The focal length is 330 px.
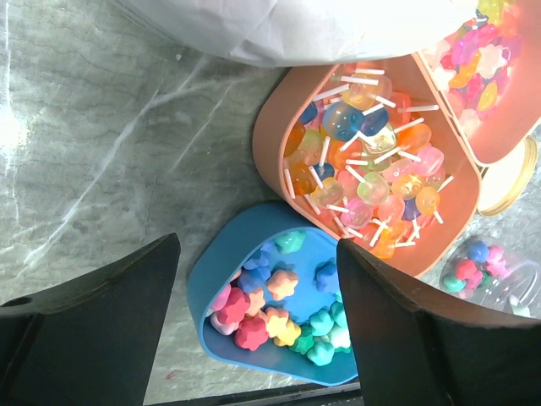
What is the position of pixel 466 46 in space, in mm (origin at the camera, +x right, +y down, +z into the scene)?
(126, -101, 209)

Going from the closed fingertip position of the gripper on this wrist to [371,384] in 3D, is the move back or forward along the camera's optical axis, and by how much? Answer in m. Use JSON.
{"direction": "back", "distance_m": 0.050}

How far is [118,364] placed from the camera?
9.3 cm

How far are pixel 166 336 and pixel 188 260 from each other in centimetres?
6.3

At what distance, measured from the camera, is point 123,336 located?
0.10 metres

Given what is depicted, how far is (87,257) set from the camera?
0.599 ft

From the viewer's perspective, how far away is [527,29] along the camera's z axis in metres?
0.23

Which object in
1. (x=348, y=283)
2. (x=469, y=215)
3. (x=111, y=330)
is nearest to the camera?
(x=111, y=330)

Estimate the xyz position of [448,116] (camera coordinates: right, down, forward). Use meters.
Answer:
(0.110, -0.055, 0.202)

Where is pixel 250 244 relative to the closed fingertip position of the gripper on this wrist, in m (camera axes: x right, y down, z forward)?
(-0.004, 0.004, 0.030)

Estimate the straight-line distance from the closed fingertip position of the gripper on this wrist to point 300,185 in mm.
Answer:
66

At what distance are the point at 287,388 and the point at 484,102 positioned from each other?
1.074 feet

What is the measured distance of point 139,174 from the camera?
0.18 m

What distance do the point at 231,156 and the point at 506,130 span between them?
219 mm

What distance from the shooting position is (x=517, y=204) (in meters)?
0.38

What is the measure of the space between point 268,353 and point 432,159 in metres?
0.18

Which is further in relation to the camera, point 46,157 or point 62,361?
point 46,157

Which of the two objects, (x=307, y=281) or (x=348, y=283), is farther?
(x=307, y=281)

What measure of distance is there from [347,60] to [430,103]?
0.14 metres

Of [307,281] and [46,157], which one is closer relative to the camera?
[46,157]

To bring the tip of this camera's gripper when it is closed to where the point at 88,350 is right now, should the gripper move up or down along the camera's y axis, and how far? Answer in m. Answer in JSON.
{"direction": "down", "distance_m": 0.017}

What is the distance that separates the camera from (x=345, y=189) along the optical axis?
220 millimetres

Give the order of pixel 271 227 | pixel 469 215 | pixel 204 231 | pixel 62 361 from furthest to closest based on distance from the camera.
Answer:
pixel 469 215 → pixel 204 231 → pixel 271 227 → pixel 62 361

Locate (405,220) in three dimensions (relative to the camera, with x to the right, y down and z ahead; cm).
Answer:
(10.7, 1.2, 26.0)

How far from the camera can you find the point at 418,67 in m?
0.17

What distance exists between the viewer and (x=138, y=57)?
0.15 metres

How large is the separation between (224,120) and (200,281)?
93mm
